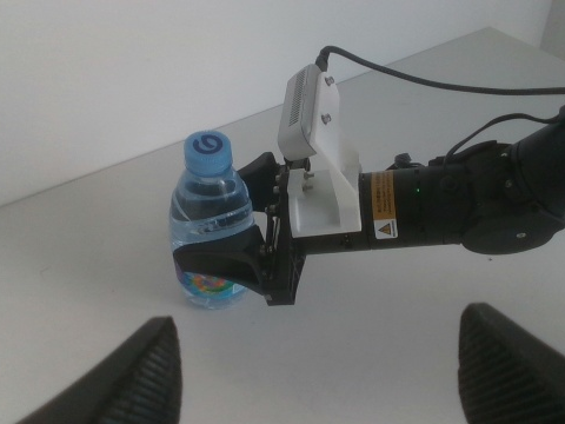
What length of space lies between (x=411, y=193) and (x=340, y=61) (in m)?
0.417

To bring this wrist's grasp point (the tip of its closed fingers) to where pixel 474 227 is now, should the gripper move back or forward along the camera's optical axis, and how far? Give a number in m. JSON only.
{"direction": "forward", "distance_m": 0.213}

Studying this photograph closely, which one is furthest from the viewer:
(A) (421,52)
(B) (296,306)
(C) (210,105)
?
(A) (421,52)

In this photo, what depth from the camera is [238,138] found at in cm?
64.7

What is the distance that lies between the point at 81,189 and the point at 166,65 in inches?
6.48

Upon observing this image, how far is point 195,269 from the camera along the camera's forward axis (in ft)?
1.333

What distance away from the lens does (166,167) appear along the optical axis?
620 millimetres

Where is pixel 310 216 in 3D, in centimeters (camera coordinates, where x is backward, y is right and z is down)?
(-36.1, 1.9, 0.3)

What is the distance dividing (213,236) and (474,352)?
0.304m

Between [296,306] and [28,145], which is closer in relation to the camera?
[296,306]

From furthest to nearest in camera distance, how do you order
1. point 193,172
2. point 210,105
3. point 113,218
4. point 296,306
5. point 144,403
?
1. point 210,105
2. point 113,218
3. point 296,306
4. point 193,172
5. point 144,403

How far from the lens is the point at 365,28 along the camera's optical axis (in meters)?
0.699

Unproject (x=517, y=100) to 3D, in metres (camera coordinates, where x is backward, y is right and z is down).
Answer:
(-0.676, 0.303, -0.144)

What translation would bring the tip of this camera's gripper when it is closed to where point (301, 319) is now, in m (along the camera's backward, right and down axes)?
(-0.331, 0.006, 0.062)

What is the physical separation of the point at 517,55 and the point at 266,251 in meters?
0.583

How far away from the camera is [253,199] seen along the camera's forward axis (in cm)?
42.5

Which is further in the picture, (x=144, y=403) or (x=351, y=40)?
(x=351, y=40)

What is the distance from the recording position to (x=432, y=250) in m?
0.496

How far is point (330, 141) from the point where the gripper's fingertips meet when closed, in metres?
0.216

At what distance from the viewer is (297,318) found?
1.478 feet

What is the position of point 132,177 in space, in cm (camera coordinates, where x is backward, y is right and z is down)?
(-61.2, -16.8, -3.9)

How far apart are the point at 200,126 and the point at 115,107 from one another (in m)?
0.107

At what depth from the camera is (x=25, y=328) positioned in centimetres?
46.6

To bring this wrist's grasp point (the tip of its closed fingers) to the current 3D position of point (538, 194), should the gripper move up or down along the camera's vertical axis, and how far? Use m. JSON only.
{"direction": "up", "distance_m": 0.039}

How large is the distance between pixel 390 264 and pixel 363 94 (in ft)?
0.994

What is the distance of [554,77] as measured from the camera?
711 millimetres

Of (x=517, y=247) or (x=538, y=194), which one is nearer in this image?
(x=538, y=194)
